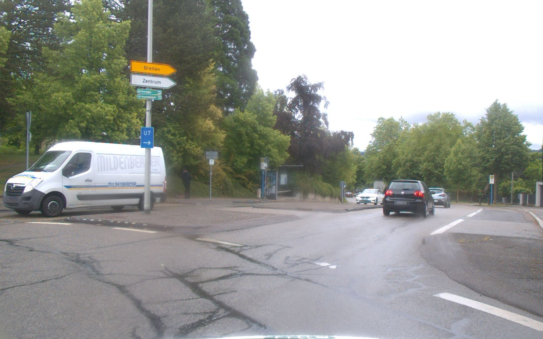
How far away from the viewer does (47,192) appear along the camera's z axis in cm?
1418

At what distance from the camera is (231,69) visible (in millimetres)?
45388

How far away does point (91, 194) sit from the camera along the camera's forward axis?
50.6 ft

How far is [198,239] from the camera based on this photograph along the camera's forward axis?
1004 cm

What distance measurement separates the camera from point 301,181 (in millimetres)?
45038

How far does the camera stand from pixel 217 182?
33238 mm

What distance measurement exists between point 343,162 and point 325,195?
744cm

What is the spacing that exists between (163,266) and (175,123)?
84.5 ft

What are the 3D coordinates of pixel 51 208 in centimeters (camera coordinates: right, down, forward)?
(-704, 123, 1428)

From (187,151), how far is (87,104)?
30.3ft

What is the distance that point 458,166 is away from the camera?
67.6 metres

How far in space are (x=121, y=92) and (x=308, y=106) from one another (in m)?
25.6

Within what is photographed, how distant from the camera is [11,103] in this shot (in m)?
23.2

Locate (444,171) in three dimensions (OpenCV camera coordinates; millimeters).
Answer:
(28026, 762, 75845)

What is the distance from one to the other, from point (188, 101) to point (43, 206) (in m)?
17.0

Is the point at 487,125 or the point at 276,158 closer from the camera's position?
the point at 276,158

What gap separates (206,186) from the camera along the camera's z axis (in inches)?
1282

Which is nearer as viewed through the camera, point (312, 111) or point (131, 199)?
point (131, 199)

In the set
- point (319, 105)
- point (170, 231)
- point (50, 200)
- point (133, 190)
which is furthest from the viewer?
point (319, 105)

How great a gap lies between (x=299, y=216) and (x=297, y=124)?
31.7 metres

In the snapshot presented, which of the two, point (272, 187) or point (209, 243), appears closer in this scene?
point (209, 243)

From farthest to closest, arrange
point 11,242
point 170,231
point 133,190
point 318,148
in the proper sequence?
point 318,148
point 133,190
point 170,231
point 11,242

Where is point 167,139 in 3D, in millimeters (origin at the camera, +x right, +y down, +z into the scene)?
(-7045, -1662, 29699)
